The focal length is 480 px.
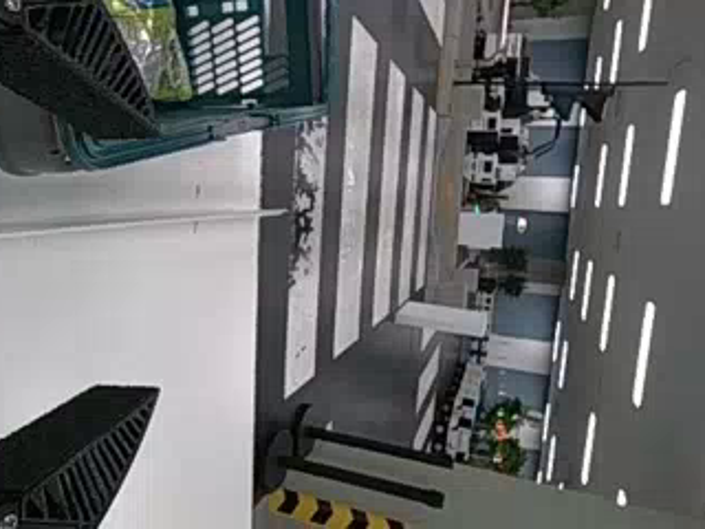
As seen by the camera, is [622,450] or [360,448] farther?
[622,450]

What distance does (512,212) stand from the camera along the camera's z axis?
12.96m

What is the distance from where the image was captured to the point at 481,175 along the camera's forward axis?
8.77m

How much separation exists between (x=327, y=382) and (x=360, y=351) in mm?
735

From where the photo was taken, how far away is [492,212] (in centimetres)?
849.2

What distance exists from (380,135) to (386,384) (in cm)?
254.0

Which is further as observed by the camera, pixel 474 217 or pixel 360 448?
pixel 474 217

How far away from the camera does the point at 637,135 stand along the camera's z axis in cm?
715.5

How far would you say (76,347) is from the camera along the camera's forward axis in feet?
1.27

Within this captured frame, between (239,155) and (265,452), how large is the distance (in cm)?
214.6

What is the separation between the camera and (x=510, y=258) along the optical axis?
13.09 m

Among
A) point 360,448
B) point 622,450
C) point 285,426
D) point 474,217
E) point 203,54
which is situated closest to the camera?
point 203,54

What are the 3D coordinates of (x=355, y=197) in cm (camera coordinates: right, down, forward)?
(2.0, -47.6, 338.7)

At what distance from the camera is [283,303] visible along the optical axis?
8.067 ft

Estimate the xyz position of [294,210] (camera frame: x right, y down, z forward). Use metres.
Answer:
(-0.306, -0.282, 2.483)

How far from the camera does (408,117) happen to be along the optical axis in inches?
184.74

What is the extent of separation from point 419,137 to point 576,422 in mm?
6710

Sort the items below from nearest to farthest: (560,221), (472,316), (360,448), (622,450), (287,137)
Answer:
(287,137)
(360,448)
(472,316)
(622,450)
(560,221)

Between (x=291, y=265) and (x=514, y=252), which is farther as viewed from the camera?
(x=514, y=252)

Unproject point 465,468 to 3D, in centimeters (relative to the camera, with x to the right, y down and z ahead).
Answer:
(68.1, 123.0, 290.9)

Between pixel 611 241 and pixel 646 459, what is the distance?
13.137ft

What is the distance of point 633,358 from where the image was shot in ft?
20.32

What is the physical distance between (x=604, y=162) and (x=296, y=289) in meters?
8.64
